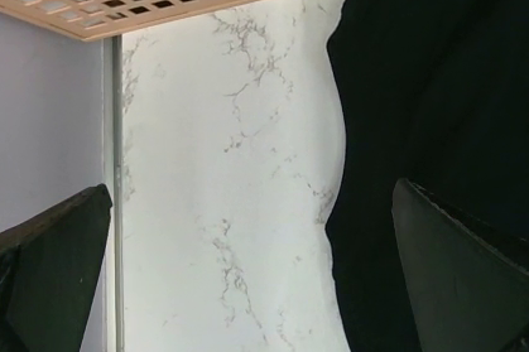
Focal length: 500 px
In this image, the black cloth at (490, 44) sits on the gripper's right.
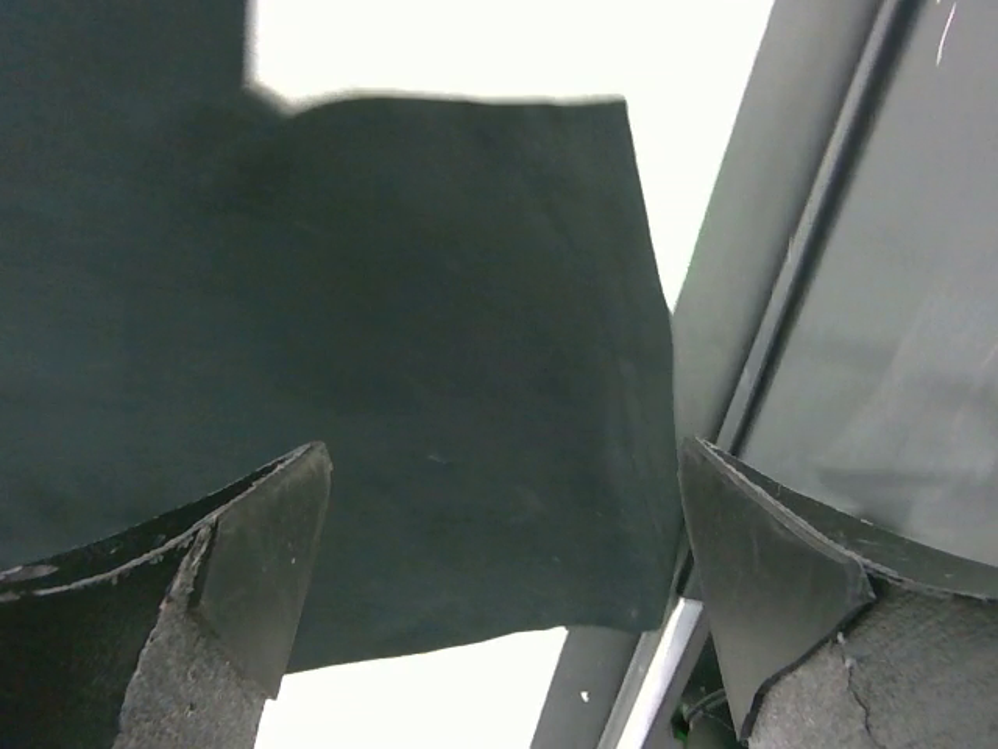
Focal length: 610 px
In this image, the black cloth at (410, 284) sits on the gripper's left.
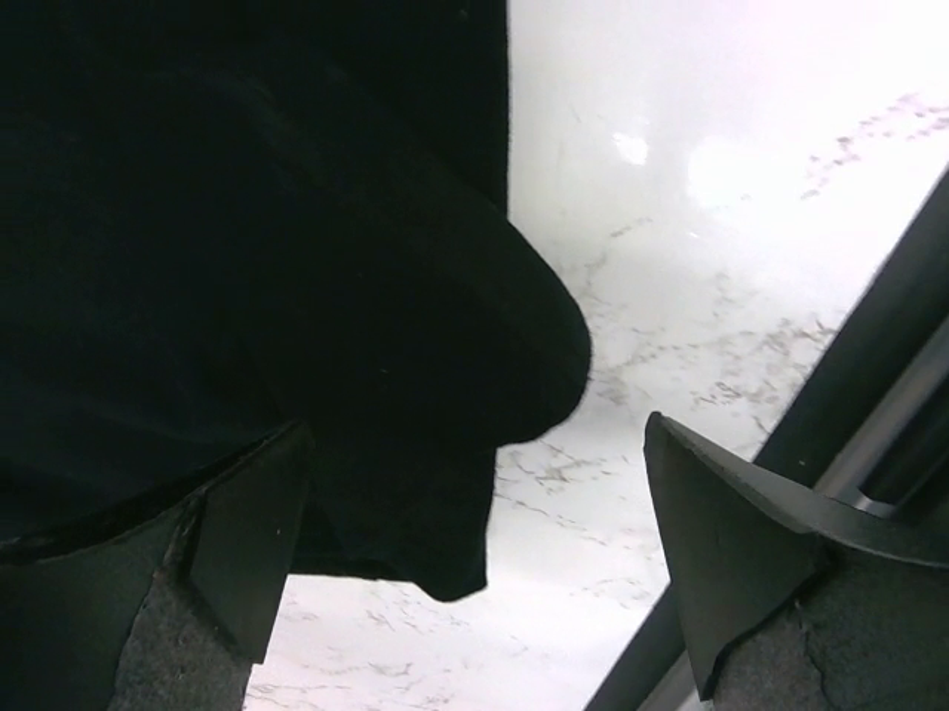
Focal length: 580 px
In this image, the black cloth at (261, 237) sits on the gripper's left.
